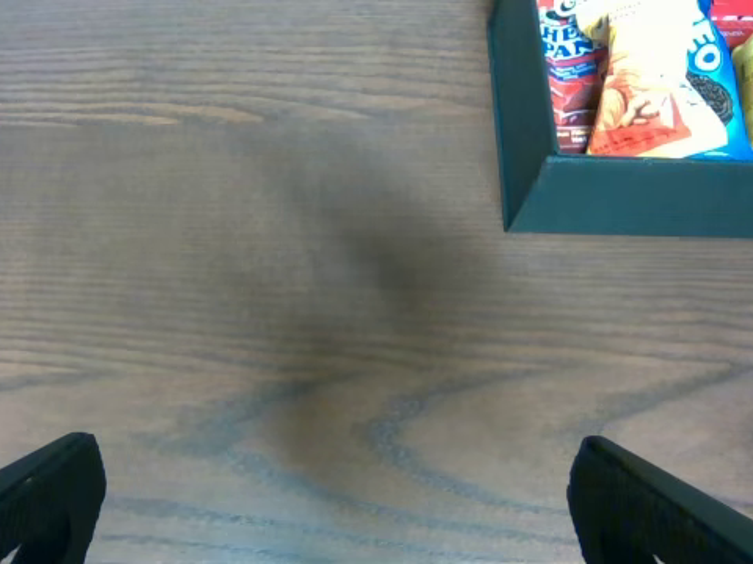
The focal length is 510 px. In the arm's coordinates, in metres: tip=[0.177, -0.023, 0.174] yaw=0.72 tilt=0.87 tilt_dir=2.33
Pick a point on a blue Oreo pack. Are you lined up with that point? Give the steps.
Blue Oreo pack: pixel (709, 57)
Going straight down, the gripper lands at: (342, 489)
Gap right in the image ≈ 0.199 m
Gap up in the image ≈ 0.215 m
Image right, in the arm's axes = (cos(yaw), sin(yaw)) = (cos(0.72), sin(0.72)) = (0.752, 0.659)
Image up, in the arm's axes = (-sin(yaw), cos(yaw)) = (-0.659, 0.752)
Move = gap right * image right + gap up * image up = 0.199 * (0.752, 0.659) + 0.215 * (-0.659, 0.752) = (0.008, 0.293) m
New position = tip + move = (0.177, -0.023) + (0.008, 0.293) = (0.185, 0.270) m
Distance to move = sqrt(0.008^2 + 0.293^2) = 0.293 m
Lined up (within 0.02 m)? 0.293 >= 0.02, so no
